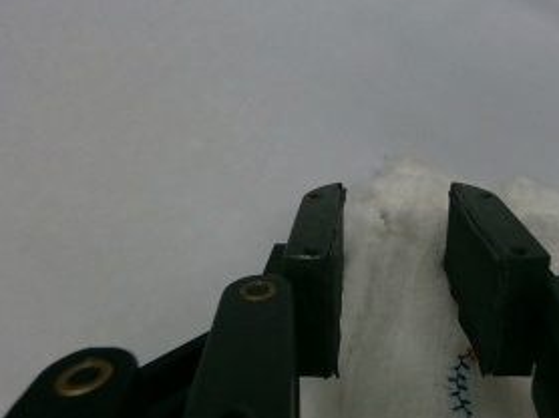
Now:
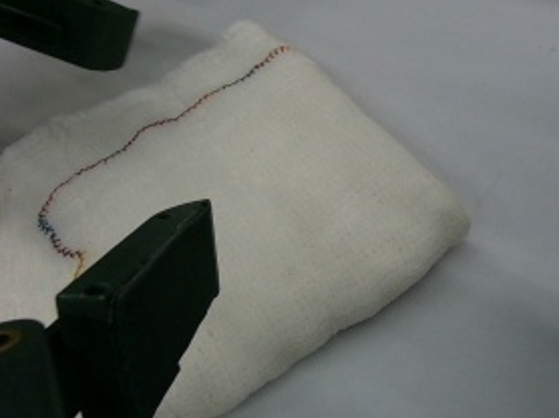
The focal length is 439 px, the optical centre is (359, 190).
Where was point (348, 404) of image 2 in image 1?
out of view
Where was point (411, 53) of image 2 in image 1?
out of view
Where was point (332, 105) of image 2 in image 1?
hidden
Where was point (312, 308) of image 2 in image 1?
out of view
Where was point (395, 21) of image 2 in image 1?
out of view
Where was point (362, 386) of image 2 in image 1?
out of view
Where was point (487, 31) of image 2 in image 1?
out of view
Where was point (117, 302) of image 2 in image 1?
on the gripper
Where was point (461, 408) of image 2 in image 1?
out of view
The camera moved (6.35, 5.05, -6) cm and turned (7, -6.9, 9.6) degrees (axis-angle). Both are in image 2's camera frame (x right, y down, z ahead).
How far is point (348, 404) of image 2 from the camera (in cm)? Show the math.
In image 1: out of view, so can't triangulate
Depth ~ 11.5 cm
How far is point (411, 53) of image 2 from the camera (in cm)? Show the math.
In image 1: out of view, so can't triangulate
Depth ~ 18.3 cm
